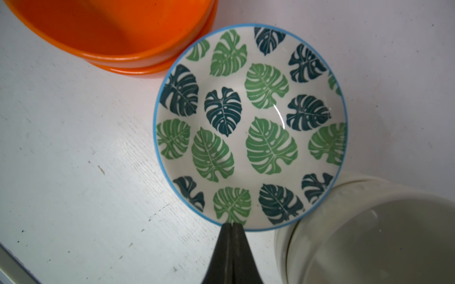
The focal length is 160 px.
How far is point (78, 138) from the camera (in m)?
0.15
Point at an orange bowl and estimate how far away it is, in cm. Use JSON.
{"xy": [124, 33], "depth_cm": 12.7}
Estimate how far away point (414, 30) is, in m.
0.17
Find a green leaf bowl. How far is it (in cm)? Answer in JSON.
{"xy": [250, 118], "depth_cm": 14.4}
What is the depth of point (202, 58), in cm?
10.6
